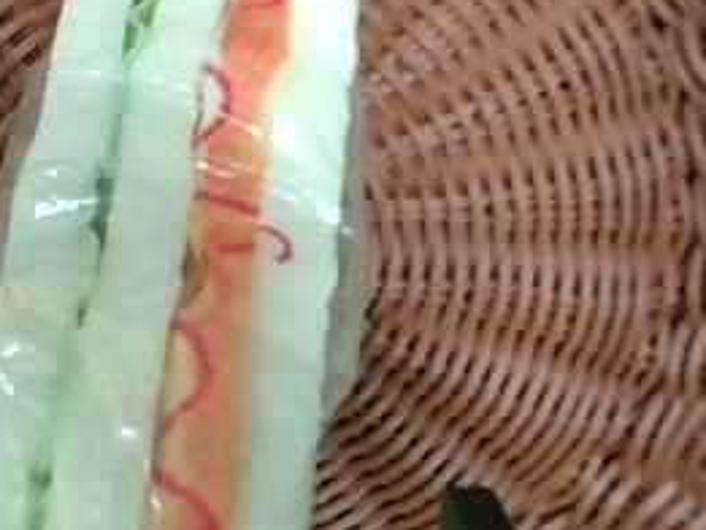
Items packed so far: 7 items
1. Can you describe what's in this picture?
A sandwich-like item with pale layers, an orange filling and red squiggles sits in clear wrapping on a brown woven wicker surface, with a dark tip poking in at the bottom edge.
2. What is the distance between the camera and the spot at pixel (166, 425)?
13.9 cm
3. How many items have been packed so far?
7 items
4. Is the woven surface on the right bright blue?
No, the woven surface is brown.
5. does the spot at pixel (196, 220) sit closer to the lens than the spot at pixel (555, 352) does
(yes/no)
Yes
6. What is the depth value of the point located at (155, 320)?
14.4 cm
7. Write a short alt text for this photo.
Clear-wrapped sandwich on brown wicker
